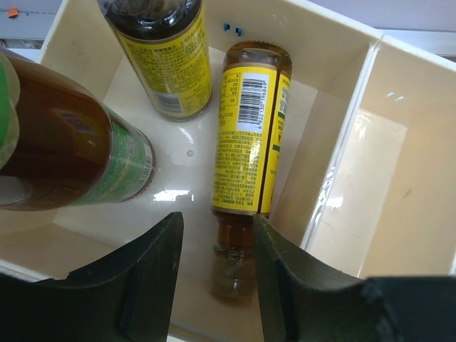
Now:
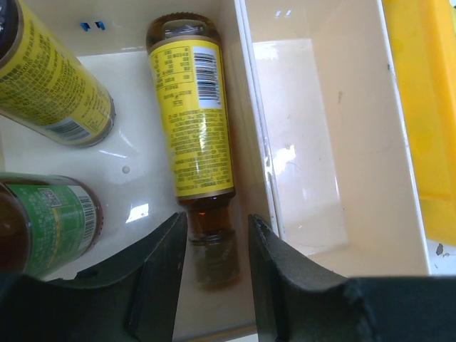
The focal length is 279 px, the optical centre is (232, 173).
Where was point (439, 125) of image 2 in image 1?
out of view
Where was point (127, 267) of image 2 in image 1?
on the gripper
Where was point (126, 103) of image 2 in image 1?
hidden
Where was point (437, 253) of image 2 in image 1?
out of view
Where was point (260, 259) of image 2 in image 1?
on the gripper
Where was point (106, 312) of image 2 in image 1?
on the gripper
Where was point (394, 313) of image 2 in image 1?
on the gripper
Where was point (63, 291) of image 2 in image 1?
on the gripper
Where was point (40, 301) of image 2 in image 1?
on the gripper
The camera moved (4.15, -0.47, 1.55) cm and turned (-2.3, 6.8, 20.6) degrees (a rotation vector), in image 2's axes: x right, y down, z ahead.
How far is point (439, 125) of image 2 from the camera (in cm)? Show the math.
In image 1: out of view, so can't triangulate
Depth ≈ 16.3 cm
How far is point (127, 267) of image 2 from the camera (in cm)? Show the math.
In image 1: it moves with the camera, so can't triangulate
Depth ≈ 7.8 cm
